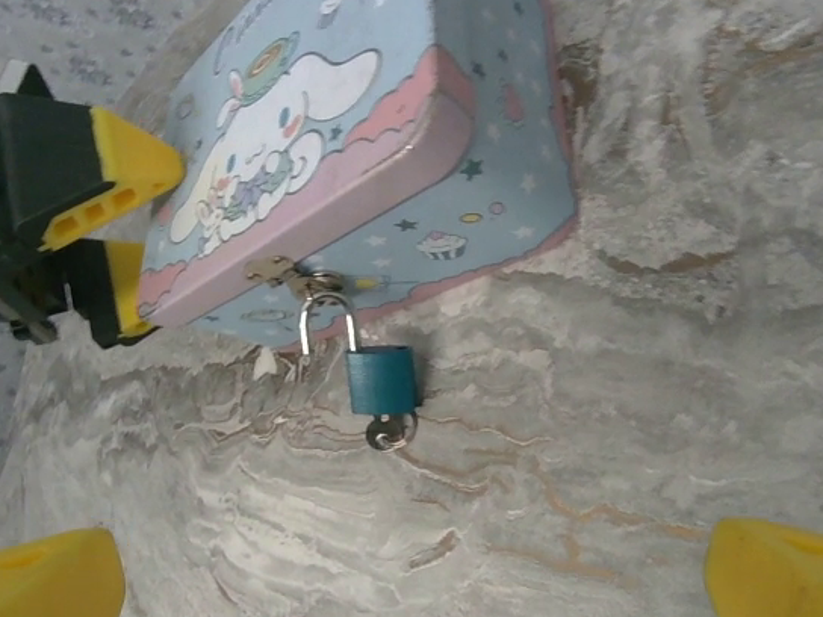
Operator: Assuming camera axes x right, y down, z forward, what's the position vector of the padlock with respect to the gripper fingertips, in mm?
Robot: -10, -14, 119
